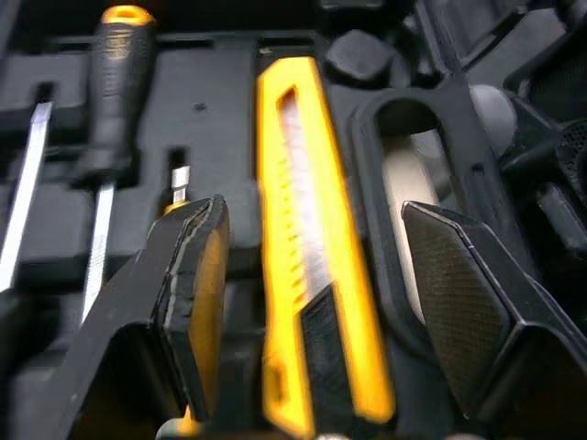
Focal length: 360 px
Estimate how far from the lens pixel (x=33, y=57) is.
6.0 in
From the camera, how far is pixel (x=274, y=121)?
5.5 in
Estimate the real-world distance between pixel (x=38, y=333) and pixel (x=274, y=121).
4.3 in
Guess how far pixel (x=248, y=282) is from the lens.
4.8 in
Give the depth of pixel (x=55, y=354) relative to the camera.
4.3 in
